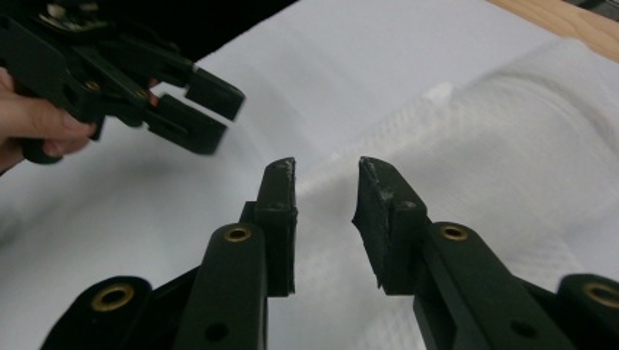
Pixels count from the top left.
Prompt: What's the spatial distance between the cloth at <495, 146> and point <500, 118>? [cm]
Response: 2.6

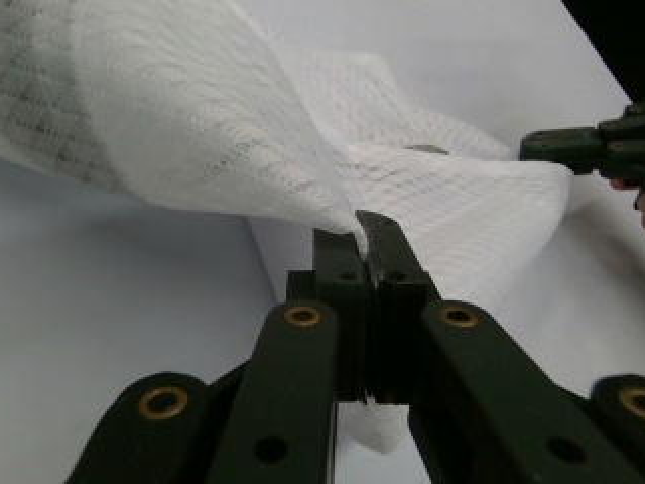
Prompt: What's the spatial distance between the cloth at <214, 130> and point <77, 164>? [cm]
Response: 4.9

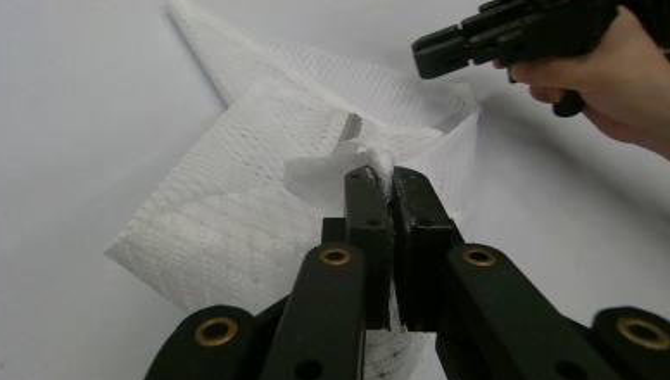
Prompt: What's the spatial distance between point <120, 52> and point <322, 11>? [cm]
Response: 18.3

